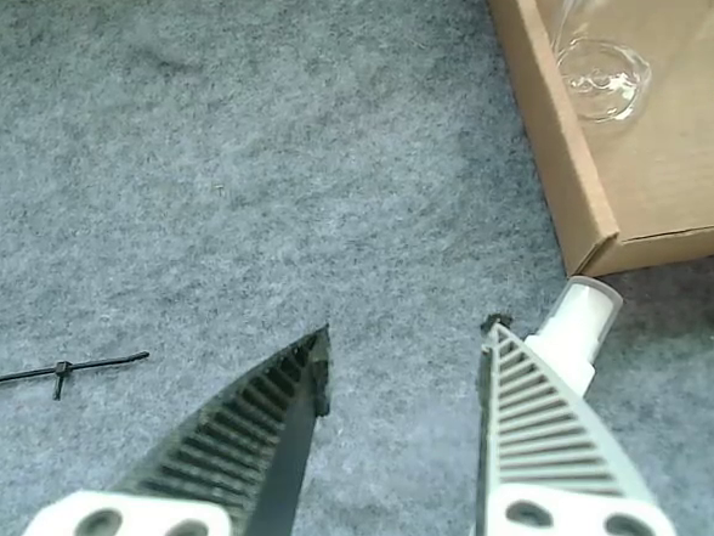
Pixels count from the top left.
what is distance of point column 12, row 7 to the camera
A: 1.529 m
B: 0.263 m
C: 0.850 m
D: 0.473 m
B
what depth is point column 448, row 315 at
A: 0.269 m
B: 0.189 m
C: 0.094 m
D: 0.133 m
B
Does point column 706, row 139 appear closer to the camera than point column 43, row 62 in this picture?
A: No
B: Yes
B
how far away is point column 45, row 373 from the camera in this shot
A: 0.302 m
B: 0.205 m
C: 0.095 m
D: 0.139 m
B
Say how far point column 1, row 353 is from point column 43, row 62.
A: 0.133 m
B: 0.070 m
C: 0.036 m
A
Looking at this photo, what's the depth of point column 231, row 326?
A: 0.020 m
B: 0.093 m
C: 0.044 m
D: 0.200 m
D
